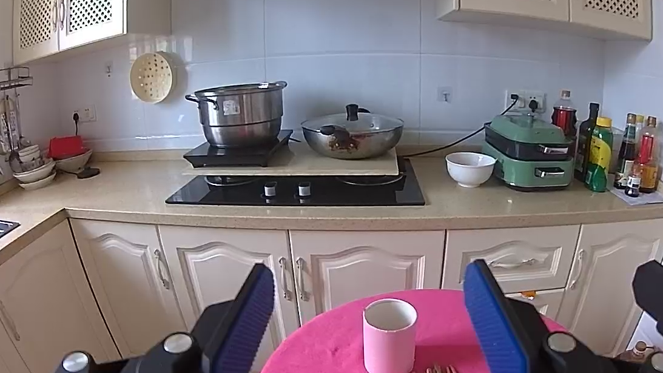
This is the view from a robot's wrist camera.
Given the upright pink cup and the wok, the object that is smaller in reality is the upright pink cup.
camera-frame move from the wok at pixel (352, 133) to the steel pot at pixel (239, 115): 33.1 centimeters left, 6.1 centimeters up and 2.6 centimeters forward
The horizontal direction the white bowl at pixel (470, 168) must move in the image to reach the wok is left.
